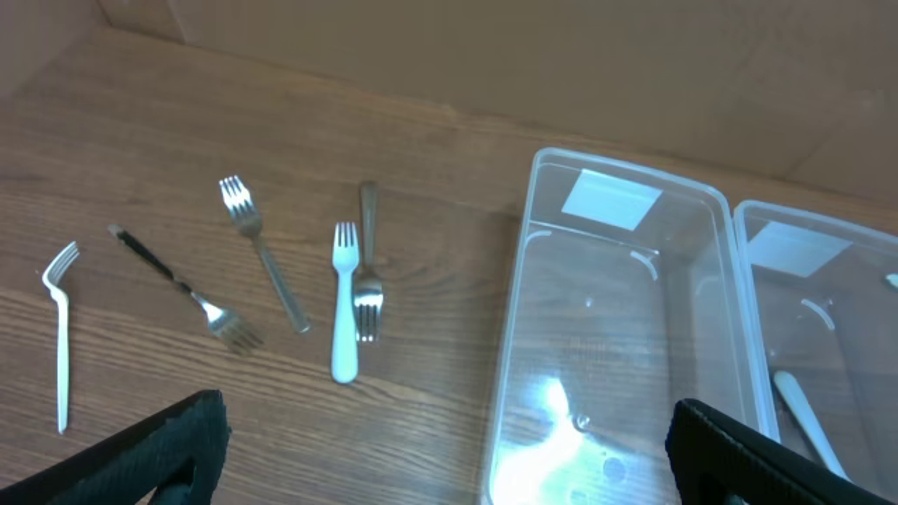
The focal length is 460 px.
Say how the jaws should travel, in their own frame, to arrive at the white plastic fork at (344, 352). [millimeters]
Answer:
Left by 91mm, down by 177mm, forward by 244mm.
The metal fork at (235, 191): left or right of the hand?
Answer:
Left.
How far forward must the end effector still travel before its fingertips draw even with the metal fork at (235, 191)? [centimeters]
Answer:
37.3cm.
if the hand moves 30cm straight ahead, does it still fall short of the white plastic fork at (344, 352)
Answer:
No.
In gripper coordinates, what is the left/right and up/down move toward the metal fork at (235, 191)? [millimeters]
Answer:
Left by 220mm, down by 74mm.
